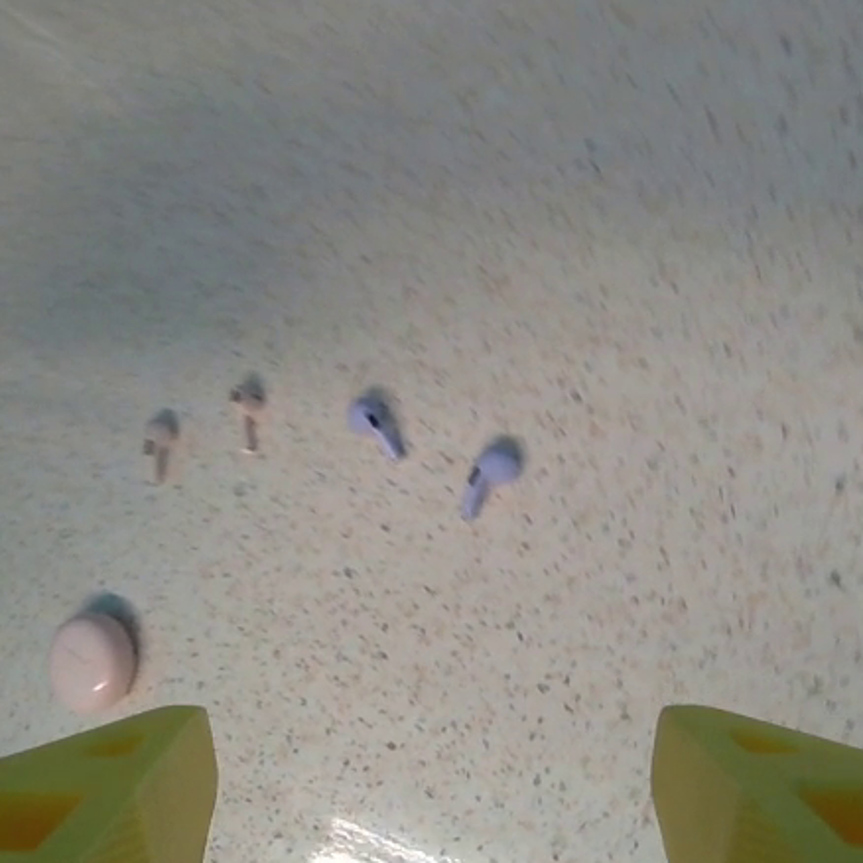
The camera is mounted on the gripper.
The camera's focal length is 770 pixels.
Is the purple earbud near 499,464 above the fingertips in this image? Yes.
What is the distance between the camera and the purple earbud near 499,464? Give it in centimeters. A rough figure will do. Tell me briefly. Looks like 31 cm.
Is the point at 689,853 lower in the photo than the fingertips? Yes.
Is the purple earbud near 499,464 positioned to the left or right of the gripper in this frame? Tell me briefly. Should be right.
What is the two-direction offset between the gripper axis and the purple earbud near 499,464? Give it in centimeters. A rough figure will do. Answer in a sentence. Move the gripper 3 cm to the right and 7 cm down.
